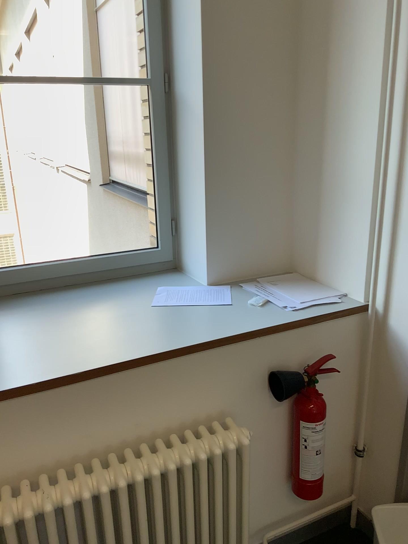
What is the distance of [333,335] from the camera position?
1.60m

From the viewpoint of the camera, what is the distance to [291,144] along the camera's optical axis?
185 cm

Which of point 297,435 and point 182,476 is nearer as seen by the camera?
point 182,476

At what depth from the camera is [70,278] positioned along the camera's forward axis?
1.89 meters

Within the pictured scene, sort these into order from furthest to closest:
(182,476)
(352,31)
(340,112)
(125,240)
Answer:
(125,240) → (340,112) → (352,31) → (182,476)

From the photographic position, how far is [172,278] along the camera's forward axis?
197 cm

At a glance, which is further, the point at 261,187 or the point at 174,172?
the point at 174,172

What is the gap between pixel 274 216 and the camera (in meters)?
1.92

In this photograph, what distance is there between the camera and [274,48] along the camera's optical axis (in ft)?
5.63

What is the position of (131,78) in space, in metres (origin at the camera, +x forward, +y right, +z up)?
(1.84, -0.29, 0.76)

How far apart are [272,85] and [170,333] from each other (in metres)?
1.04

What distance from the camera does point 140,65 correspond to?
2064 millimetres

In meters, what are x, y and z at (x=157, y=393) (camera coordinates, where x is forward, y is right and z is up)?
(1.35, -0.14, -0.38)

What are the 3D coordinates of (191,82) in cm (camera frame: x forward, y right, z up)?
(171, -4, 69)

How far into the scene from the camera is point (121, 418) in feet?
4.31

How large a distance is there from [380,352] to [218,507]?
2.52ft

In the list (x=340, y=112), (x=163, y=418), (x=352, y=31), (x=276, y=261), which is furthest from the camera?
(x=276, y=261)

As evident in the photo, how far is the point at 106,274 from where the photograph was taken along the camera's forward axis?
6.43 ft

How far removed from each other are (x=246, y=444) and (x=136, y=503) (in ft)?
1.22

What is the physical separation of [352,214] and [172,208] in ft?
2.67

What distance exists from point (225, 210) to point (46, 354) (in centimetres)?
88

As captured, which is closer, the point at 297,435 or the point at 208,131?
the point at 297,435

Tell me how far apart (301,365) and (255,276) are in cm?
48
